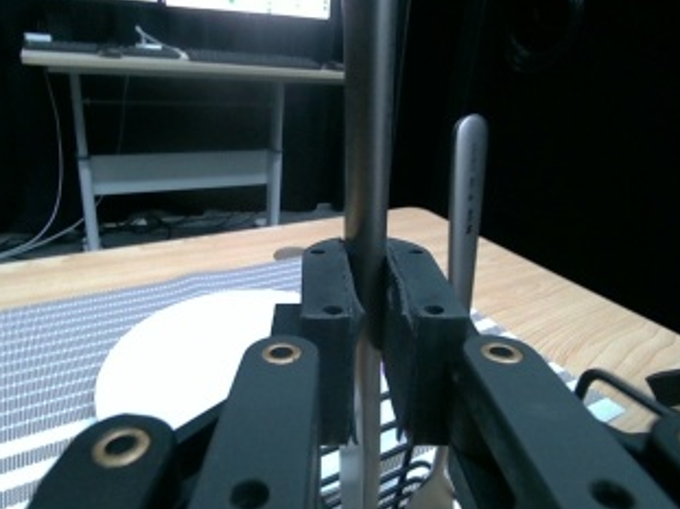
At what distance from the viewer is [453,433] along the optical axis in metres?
0.077

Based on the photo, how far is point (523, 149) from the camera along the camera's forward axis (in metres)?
1.428

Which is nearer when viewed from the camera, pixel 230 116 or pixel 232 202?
pixel 230 116

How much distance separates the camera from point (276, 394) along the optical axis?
0.204 feet

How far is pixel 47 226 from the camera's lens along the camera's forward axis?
1.784 m

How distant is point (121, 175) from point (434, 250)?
146.9 centimetres

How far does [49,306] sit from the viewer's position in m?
0.378

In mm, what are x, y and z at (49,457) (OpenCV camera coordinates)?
(-160, 112, 252)

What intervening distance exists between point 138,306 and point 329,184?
6.984 feet

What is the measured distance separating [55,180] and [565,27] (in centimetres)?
178.4

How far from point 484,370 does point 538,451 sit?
0.052 feet

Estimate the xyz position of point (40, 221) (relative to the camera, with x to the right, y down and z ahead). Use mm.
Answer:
(-1175, -129, 1795)

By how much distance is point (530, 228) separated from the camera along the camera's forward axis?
4.725ft

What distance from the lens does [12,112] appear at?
162.3cm

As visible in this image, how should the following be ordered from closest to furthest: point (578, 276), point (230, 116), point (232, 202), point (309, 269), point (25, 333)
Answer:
point (309, 269) → point (25, 333) → point (578, 276) → point (230, 116) → point (232, 202)

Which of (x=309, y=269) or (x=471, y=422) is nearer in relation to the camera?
(x=471, y=422)

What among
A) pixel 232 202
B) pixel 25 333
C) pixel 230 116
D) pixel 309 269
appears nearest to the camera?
pixel 309 269

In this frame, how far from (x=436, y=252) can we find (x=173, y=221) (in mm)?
1757

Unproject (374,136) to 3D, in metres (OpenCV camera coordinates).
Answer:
(0.007, -0.023, 0.092)

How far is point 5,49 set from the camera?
154.7cm

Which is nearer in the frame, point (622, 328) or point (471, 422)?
point (471, 422)

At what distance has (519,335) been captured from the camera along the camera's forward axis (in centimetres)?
42.2

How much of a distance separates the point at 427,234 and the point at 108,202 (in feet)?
5.752
